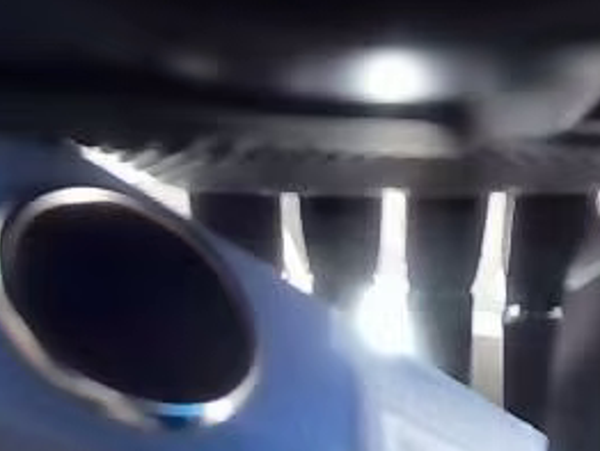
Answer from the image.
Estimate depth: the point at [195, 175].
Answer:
3 in
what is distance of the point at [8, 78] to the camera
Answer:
2 in
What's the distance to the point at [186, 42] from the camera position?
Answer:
2 in
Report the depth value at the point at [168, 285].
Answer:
3 in
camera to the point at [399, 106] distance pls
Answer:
2 in
